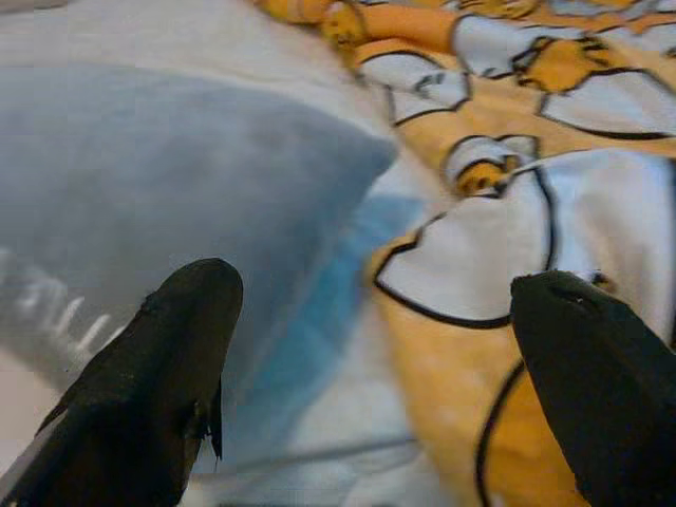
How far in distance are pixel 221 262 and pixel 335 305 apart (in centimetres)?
22.3

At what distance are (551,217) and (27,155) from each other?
293 mm

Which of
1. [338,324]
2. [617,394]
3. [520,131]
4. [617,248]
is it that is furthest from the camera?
[520,131]

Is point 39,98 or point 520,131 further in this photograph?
point 520,131

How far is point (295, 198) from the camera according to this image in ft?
0.79

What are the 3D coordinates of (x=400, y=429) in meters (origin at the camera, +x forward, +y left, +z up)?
(0.261, -0.036, -0.104)

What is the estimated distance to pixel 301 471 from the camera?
273 millimetres

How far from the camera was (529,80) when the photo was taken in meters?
0.41

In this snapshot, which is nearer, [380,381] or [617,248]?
[617,248]

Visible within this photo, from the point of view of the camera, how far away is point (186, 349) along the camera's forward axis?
2.74 inches

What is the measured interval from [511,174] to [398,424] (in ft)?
0.55

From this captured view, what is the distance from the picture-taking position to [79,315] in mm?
196

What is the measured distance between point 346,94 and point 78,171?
356 millimetres

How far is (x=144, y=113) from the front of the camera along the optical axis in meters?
0.25

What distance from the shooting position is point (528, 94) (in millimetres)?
390

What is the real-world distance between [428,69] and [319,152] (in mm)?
238

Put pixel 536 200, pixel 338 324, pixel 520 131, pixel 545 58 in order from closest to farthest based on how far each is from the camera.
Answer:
1. pixel 536 200
2. pixel 338 324
3. pixel 520 131
4. pixel 545 58

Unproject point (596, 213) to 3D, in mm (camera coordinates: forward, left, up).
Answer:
(223, -133, 23)

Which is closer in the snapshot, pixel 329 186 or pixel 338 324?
pixel 329 186

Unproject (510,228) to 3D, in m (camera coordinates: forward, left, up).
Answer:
(0.245, -0.097, 0.016)

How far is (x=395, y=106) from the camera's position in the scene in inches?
16.99

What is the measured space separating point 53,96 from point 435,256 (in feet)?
0.87

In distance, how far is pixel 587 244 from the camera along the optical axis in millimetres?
219
